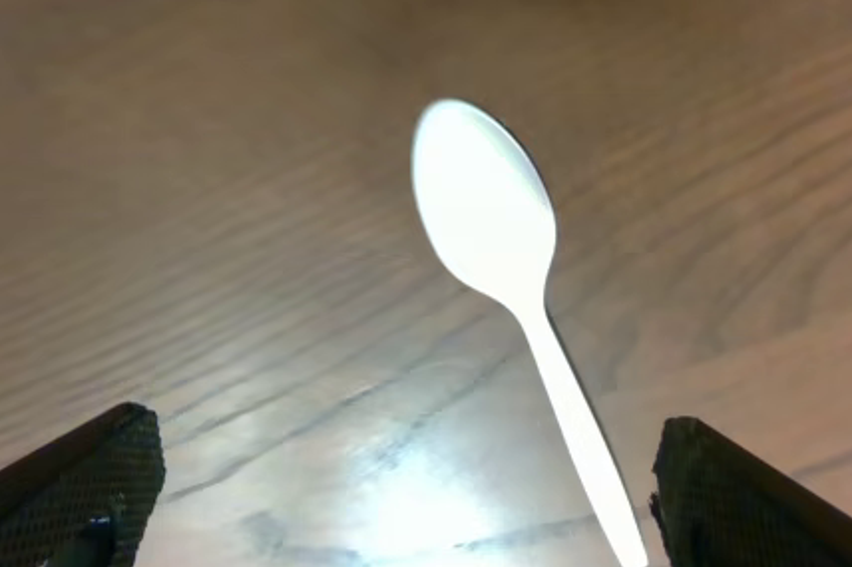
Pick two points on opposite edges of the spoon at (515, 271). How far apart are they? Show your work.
Real span ≈ 14.3 cm
Opposite edges: (432, 104), (626, 492)
Span in the image = sqrt((626 - 432)^2 + (492 - 104)^2) = 434 px
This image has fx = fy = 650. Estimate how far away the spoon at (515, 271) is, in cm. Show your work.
Depth = focal length * real span / span in the image = 650 * 14.3 / 434 = 21.4 cm
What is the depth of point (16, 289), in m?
0.20
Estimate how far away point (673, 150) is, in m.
0.19
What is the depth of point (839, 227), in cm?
19.6
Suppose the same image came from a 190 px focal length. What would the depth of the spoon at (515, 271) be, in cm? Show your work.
Depth = focal length * real span / span in the image = 190 * 14.3 / 434 = 6.3 cm
